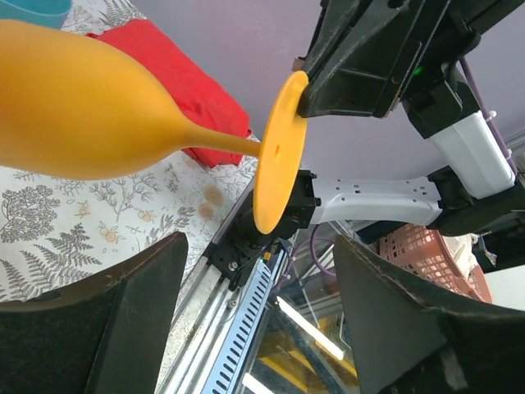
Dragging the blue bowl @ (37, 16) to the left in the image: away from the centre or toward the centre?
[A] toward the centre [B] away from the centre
B
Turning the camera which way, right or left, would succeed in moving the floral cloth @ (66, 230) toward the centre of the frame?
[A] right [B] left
B
